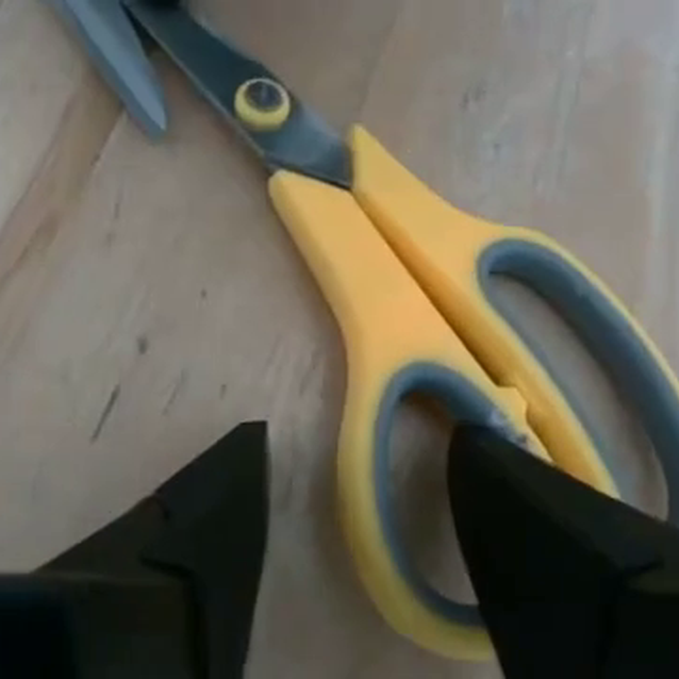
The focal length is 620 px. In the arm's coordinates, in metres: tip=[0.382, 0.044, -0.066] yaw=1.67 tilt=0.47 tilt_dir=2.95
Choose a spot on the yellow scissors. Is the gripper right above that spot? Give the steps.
Yellow scissors: pixel (446, 323)
Spot straight below the gripper: (357, 447)
Error right in the picture ≈ 0.014 m
Error up in the picture ≈ 0.022 m
Picture right, in the arm's axes = (cos(yaw), sin(yaw)) = (cos(1.67), sin(1.67)) = (-0.099, 0.995)
Picture up, in the arm's axes = (-sin(yaw), cos(yaw)) = (-0.995, -0.099)
Move = error right * picture right + error up * picture up = 0.014 * (-0.099, 0.995) + 0.022 * (-0.995, -0.099) = (-0.023, 0.012) m
Goal = tip + move = (0.382, 0.044) + (-0.023, 0.012) = (0.359, 0.056) m
Length of the move = sqrt((-0.023)^2 + 0.012^2) = 0.026 m
Lined up (within 0.02 m)? 0.026 >= 0.02, so no
